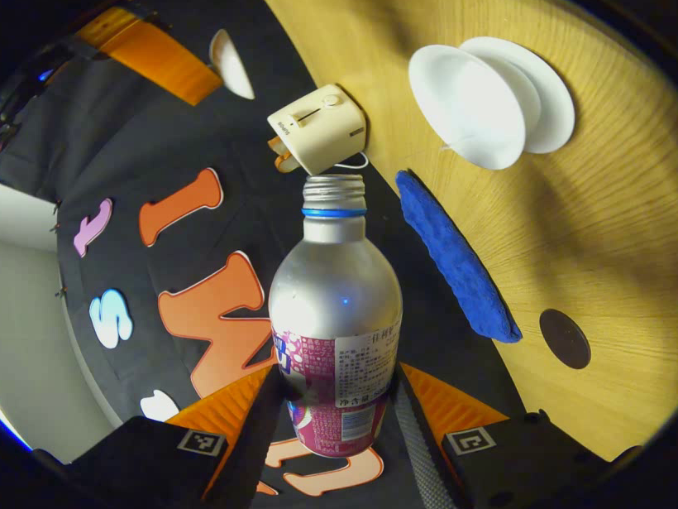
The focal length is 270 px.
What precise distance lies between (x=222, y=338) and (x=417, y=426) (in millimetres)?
561

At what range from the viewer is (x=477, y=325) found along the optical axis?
42.6 cm

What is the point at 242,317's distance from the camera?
0.54 metres

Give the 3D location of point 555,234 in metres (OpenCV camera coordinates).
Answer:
(0.180, -0.020, 0.165)

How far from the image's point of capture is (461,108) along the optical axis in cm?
12.4

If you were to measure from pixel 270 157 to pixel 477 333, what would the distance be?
0.63 m

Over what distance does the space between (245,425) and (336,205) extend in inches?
3.98

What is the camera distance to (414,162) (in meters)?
0.37

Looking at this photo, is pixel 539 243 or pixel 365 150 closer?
pixel 539 243

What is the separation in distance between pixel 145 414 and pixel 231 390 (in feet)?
2.62

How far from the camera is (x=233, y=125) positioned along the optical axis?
537 mm

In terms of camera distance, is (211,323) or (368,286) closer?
(368,286)

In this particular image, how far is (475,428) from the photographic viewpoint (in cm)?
6.2

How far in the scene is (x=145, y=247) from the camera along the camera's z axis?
2.043ft

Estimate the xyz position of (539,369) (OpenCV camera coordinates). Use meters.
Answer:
(0.318, 0.202, 0.289)

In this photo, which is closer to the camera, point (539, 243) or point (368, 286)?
point (368, 286)

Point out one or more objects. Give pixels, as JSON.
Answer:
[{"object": "silver water bottle", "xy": [334, 304]}, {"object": "white teacup", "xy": [465, 109]}, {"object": "dark round coaster", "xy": [565, 338]}]

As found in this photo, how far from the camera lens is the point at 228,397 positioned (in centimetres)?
9.3
